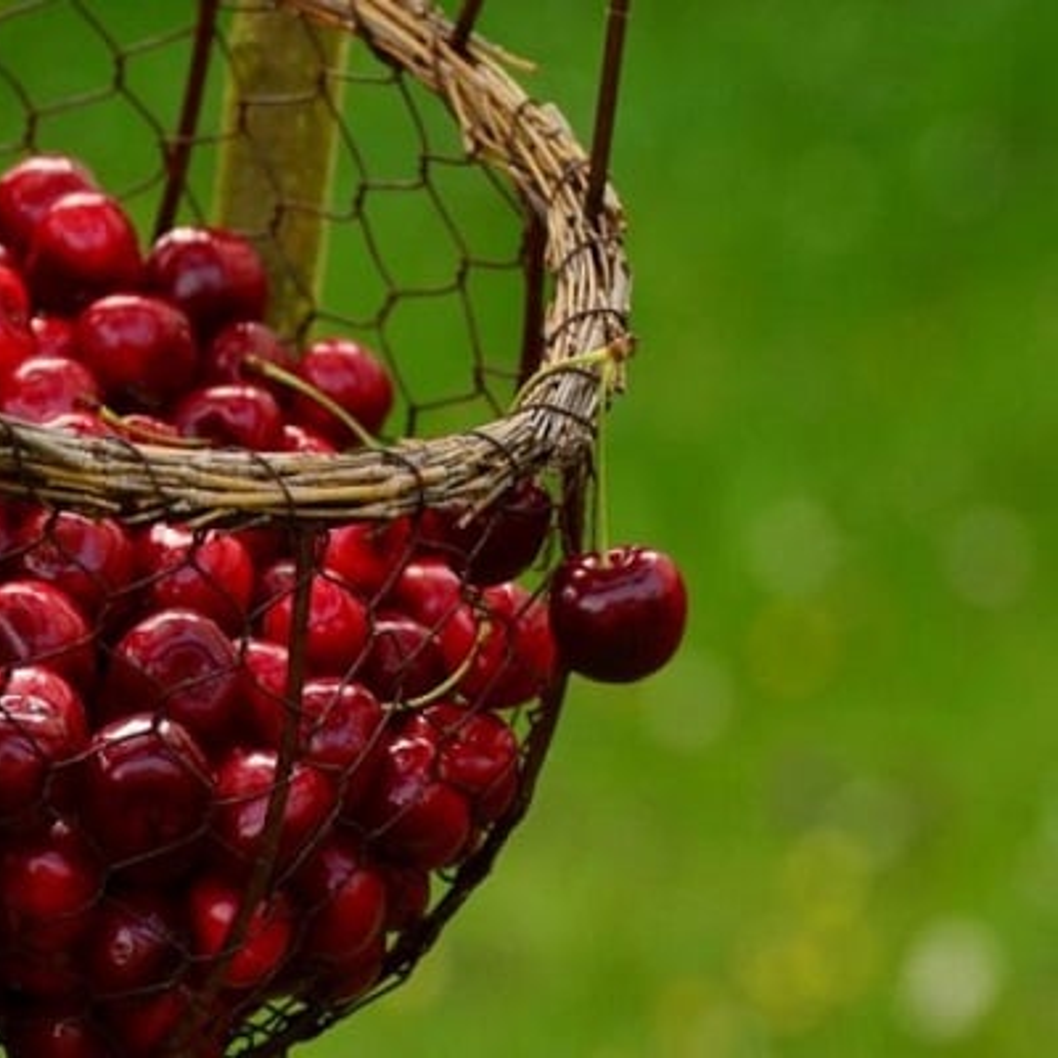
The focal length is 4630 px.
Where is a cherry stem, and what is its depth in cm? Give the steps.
Pixel: (601, 461)
Opposite edges: (601, 562), (607, 361)
Apparent span = sqrt((607 - 601)^2 + (562 - 361)^2) = 201 px
Actual span ≈ 3.0 cm
Depth = focal length * actual span / apparent span = 4630 * 3.0 / 201 = 69.1 cm
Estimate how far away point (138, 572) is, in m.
0.71
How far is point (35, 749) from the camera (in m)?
0.67
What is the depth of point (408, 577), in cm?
73.7
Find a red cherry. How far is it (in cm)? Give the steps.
Pixel: (146, 797)
Opposite edges: (138, 715), (154, 884)
Apparent span = sqrt((154 - 138)^2 + (884 - 715)^2) = 170 px
Actual span ≈ 2.5 cm
Depth = focal length * actual span / apparent span = 4630 * 2.5 / 170 = 68.1 cm
